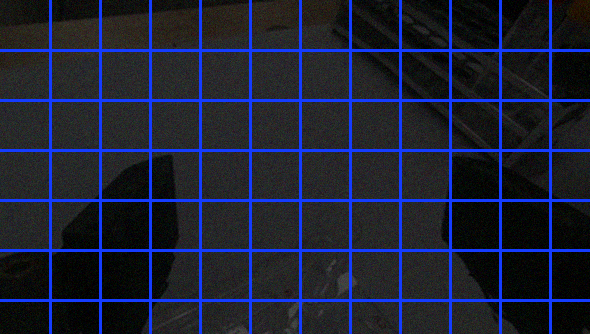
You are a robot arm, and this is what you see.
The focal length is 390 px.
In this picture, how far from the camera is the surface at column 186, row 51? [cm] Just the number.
36

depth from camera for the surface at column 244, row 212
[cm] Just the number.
25

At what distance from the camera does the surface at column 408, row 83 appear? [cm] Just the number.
39

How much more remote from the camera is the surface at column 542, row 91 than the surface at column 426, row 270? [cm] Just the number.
5

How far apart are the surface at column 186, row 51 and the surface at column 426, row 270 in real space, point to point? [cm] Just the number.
28

